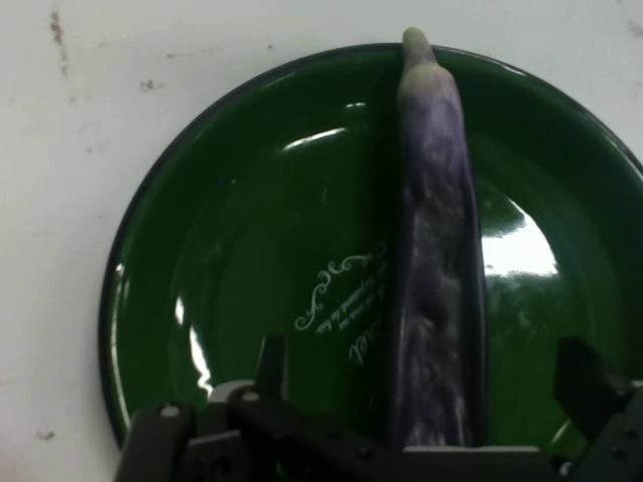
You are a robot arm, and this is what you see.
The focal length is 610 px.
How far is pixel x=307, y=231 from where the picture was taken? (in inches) Roughly 10.6in from the viewpoint.
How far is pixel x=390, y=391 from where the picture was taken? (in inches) Roughly 8.4in from the viewpoint.
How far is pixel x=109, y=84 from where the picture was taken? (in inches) Roughly 11.8in from the viewpoint.
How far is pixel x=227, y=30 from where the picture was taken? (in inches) Roughly 12.1in from the viewpoint.
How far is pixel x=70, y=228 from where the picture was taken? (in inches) Roughly 10.9in from the viewpoint.
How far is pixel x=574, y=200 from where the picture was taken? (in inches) Roughly 10.3in from the viewpoint.
